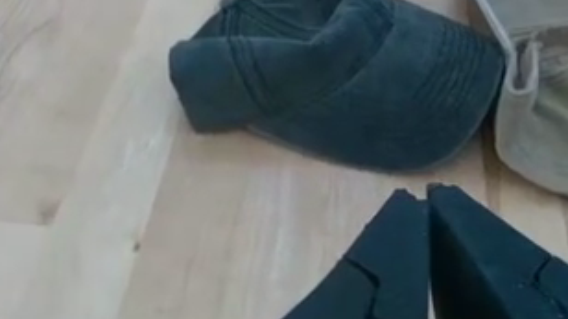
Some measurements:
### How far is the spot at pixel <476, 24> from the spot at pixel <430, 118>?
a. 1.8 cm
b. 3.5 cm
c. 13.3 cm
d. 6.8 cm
c.

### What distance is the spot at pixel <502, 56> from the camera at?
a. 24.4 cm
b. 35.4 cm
b.

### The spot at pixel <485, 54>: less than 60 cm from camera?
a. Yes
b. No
a.

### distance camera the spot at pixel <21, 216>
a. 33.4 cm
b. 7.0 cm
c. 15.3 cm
a.

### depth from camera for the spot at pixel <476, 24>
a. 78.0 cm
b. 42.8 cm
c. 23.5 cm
b.

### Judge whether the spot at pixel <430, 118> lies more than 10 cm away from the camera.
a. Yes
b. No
a.

